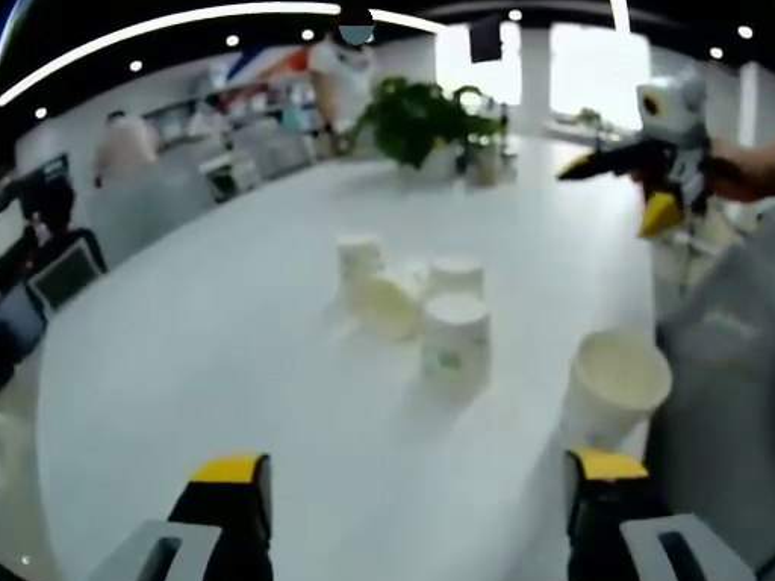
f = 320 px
If fog creeps into the image from the bottom edge, which of the cup or the green plant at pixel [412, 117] is swallowed first?
Options: the cup | the green plant
the cup

Which would a lidar pulse from the camera bounce back from later: the cup or the green plant?
Options: the cup | the green plant
the green plant

